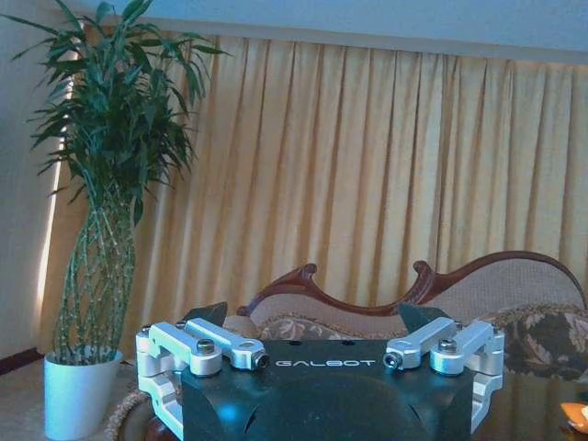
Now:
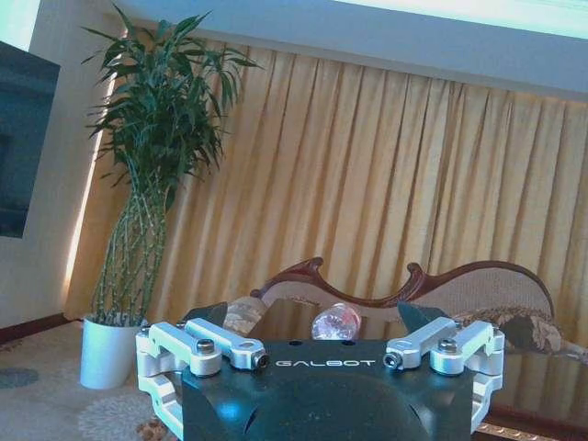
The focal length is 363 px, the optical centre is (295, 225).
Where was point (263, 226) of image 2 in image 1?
[249, 233]
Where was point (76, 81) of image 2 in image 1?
[24, 87]
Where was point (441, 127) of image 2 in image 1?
[437, 106]
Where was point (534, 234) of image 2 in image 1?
[550, 217]
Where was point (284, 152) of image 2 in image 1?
[265, 149]
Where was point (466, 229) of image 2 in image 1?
[474, 217]
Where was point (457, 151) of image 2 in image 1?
[457, 131]
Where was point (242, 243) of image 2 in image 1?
[227, 253]
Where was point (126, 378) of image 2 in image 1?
[100, 422]
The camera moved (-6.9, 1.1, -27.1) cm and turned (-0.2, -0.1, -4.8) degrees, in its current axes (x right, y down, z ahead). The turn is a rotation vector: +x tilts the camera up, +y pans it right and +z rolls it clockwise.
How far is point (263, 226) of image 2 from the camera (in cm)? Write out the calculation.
Same point in image 1: (249, 233)
Lens distortion: small
Corrected for the turn = (249, 233) rotated by (0.2, 0.1, 4.8) degrees = (249, 228)
Shift in x = 249 - 263 = -14 px
Pixels from centre = 249 - 295 = -46 px
Depth = (focal length * move right - pixels from centre * move ahead) / shift = (363 * (-6.9) - (-46) * (-27.1)) / (-14) = (-2504.7 - 1246.6) / (-14) = -3751.3 / (-14) = 267.9 cm
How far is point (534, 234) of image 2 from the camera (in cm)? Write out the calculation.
Same point in image 1: (550, 217)
Lens distortion: small
Corrected for the turn = (550, 217) rotated by (0.2, 0.1, 4.8) degrees = (551, 237)
Shift in x = 551 - 534 = 17 px
Pixels from centre = 551 - 295 = 256 px
Depth = (focal length * move right - pixels from centre * move ahead) / shift = (363 * (-6.9) - 256 * (-27.1)) / 17 = (-2504.7 - (-6937.6)) / 17 = 4432.9 / 17 = 260.8 cm
